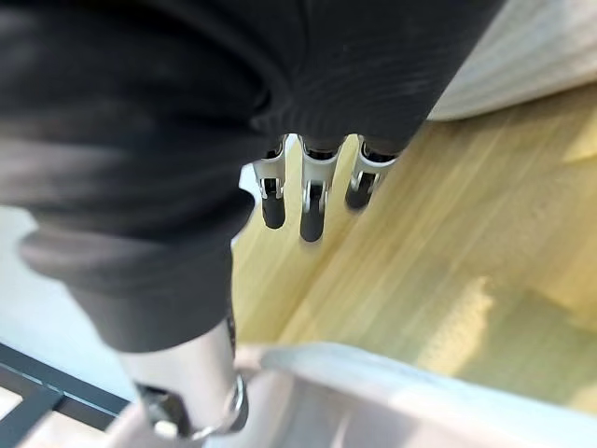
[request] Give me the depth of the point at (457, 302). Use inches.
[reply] 4.2
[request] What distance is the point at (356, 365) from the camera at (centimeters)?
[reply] 12.5
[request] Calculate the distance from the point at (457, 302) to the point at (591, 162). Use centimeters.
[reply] 6.1
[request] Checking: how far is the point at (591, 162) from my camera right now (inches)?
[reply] 3.4
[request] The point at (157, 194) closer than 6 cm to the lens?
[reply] yes
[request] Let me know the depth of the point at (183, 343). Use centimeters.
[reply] 6.0
